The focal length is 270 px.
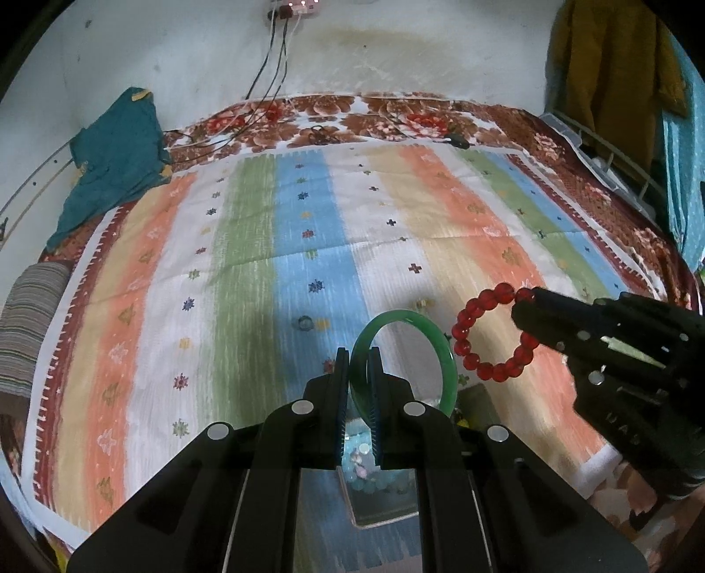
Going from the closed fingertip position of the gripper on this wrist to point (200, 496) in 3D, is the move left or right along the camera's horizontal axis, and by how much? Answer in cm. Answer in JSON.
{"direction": "left", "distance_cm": 3.4}

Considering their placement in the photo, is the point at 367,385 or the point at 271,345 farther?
the point at 271,345

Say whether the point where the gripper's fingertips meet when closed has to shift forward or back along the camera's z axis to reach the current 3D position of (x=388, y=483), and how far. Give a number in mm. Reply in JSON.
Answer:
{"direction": "forward", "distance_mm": 78}

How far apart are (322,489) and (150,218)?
605 millimetres

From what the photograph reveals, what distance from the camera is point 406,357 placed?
0.994ft

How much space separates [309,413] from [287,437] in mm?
13

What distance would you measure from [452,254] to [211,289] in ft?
1.206

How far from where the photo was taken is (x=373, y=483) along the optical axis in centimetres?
20.9

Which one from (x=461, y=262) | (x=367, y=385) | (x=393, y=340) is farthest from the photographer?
(x=461, y=262)

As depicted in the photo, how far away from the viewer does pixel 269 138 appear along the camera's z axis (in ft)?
2.217

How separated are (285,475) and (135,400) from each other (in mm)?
334

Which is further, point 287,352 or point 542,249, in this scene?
point 542,249

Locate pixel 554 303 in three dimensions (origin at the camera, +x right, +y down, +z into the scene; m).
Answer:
(0.106, 0.006, 0.117)

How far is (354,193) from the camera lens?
1.655 feet

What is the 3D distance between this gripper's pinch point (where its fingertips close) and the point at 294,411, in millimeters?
59

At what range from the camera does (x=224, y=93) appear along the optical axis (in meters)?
0.679

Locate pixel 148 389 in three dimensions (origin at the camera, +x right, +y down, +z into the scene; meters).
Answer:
(-0.260, 0.123, 0.246)

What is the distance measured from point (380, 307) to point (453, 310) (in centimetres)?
9.8

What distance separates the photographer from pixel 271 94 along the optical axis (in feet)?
2.414

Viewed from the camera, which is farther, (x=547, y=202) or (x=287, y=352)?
(x=547, y=202)

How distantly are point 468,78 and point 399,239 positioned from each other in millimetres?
935

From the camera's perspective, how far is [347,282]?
0.367 meters

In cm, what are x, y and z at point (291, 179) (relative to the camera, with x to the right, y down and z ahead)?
(-14.0, -24.0, 53.6)

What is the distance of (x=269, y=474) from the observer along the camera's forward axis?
0.158ft

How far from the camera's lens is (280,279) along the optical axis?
1.208 ft

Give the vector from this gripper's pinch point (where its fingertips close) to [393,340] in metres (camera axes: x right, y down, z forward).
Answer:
(0.043, 0.024, 0.186)

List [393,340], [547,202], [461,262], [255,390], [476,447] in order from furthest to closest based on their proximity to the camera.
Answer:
[547,202]
[461,262]
[393,340]
[255,390]
[476,447]
